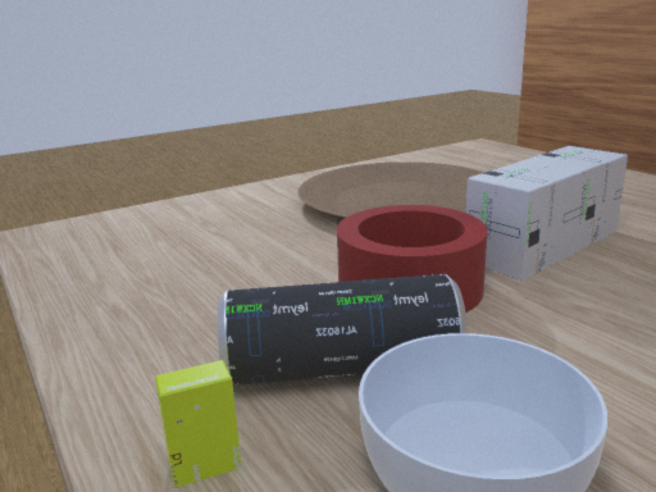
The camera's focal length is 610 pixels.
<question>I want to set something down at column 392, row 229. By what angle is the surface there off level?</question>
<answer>90°.</answer>
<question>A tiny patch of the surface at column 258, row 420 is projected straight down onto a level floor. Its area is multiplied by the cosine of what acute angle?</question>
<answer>0°.</answer>
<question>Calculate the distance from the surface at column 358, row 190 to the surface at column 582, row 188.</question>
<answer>27 cm.</answer>
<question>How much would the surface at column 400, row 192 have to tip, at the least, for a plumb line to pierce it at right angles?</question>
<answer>0°.</answer>
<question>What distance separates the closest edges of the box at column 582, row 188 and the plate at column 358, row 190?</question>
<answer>4 cm.</answer>
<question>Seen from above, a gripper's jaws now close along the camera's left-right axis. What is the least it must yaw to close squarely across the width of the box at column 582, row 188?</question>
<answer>51°.</answer>
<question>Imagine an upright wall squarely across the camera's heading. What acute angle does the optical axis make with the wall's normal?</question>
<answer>22°.</answer>
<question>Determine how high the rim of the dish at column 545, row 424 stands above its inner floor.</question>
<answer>4 cm.</answer>
